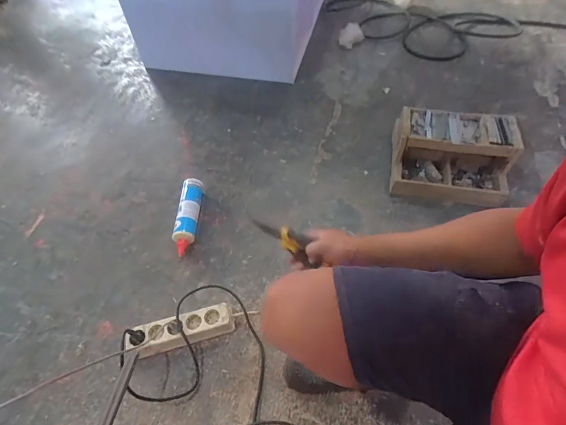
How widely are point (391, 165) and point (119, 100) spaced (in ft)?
4.088

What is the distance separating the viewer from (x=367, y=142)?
4.281 ft

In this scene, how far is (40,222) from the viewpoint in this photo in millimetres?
1132

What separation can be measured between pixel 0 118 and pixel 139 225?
113.8cm

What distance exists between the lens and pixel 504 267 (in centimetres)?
50.8

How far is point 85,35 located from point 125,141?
3.467ft

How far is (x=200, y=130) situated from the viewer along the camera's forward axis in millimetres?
1356

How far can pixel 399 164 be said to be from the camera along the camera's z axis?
1.132 meters

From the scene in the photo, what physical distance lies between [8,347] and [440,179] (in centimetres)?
133.0

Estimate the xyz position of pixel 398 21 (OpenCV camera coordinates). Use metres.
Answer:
(0.641, -1.065, 1.908)

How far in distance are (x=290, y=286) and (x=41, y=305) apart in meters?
0.897

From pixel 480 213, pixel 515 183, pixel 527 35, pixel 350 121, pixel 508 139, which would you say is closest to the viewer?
pixel 480 213

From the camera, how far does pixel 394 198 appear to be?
1114 millimetres

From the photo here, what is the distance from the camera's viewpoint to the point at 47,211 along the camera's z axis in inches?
45.27

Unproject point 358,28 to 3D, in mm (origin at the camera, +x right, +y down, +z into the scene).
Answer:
(371, -906, 1686)

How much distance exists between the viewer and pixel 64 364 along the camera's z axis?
0.867m

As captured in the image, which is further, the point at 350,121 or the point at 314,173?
the point at 350,121

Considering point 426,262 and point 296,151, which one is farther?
point 296,151

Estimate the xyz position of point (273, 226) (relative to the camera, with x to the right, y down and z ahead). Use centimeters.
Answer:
(-3.1, 4.3, 108.5)

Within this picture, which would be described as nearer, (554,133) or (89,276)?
(89,276)

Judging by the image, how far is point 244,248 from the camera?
103.1 centimetres

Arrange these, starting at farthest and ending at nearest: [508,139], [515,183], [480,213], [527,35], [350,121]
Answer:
[527,35], [350,121], [515,183], [508,139], [480,213]

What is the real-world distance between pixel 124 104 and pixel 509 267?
1594 millimetres
